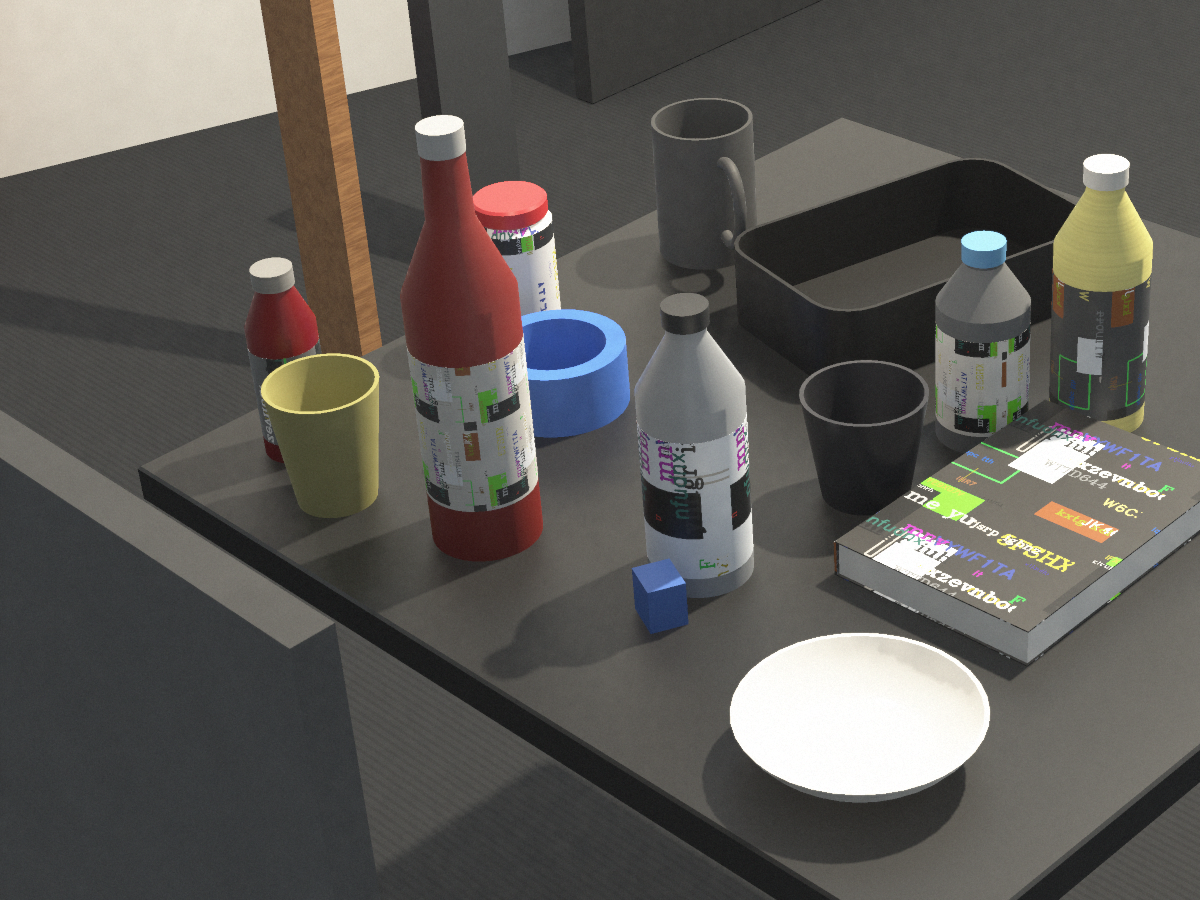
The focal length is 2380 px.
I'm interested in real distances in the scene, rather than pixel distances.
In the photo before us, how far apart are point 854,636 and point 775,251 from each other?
49.6 centimetres

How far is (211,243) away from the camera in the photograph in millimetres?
3607

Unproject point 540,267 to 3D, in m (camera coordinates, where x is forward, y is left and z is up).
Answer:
(1.796, 0.045, 0.138)

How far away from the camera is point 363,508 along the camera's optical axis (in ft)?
5.434

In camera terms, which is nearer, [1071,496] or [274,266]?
[1071,496]

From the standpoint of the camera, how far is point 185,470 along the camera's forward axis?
1.719 meters

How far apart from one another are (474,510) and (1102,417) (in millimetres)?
444

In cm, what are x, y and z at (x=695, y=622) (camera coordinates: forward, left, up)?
(151.6, -6.1, -11.0)

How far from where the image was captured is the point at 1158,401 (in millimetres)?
1699

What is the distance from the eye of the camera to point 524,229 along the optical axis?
1777 mm

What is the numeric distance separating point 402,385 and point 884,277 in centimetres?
39.3

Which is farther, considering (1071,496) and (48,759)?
(1071,496)

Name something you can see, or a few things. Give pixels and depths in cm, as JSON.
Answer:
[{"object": "bottle", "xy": [981, 345], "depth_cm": 161.1}]

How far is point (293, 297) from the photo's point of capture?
166.4 centimetres

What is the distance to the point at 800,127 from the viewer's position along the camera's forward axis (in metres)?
3.802

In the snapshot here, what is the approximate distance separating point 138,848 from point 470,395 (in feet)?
1.836

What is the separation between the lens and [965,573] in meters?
1.493

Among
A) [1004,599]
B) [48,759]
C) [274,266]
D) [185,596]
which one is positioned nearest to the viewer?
[185,596]
